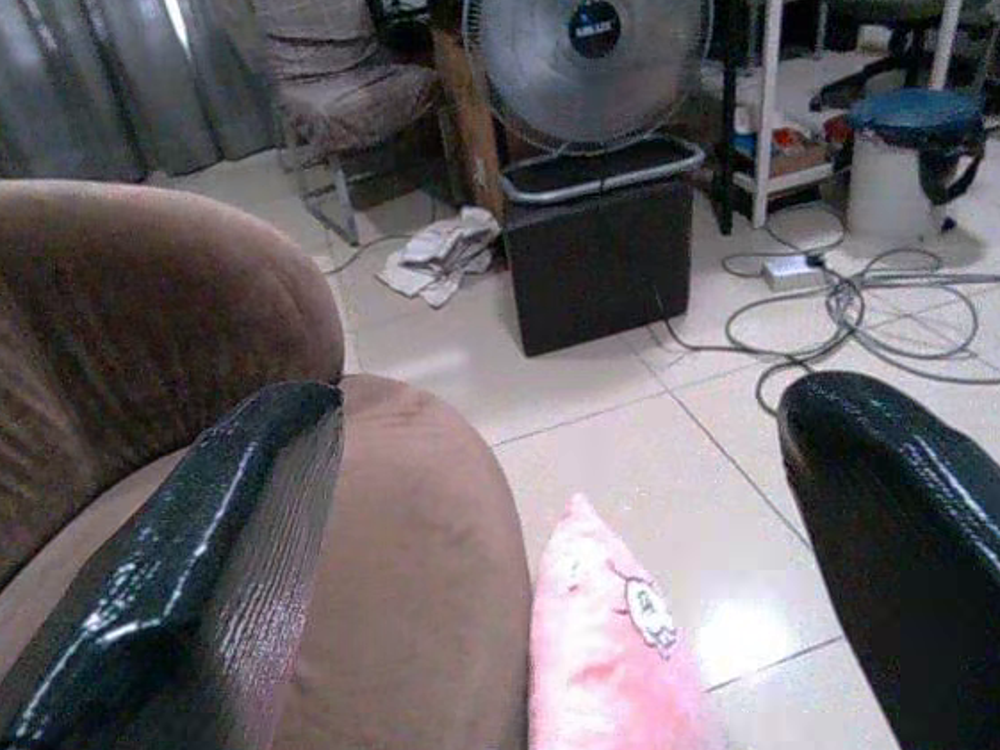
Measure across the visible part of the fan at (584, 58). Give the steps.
Actual span: about 41.4 cm
Edge pixels: (469, 58), (701, 58)
Apparent span = 701 - 469 = 232 px
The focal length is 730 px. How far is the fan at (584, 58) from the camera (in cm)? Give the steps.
Depth = focal length * actual span / apparent span = 730 * 41.4 / 232 = 130.3 cm
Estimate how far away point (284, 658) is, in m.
0.081
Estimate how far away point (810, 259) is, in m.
1.548
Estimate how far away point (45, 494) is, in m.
0.744
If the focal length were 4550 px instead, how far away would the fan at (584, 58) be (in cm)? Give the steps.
Depth = focal length * actual span / apparent span = 4550 * 41.4 / 232 = 811.9 cm
